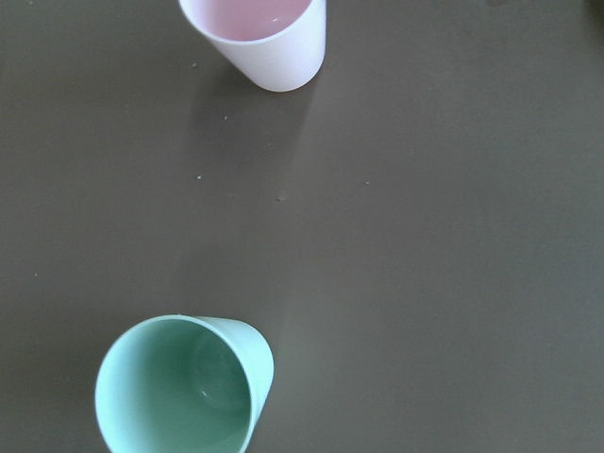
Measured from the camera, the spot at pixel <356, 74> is 0.29 meters away.
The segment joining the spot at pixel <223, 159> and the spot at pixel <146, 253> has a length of 0.08 meters.
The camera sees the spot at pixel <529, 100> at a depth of 0.27 meters.
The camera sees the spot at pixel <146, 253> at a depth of 0.30 meters.
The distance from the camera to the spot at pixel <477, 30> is 0.28 meters.
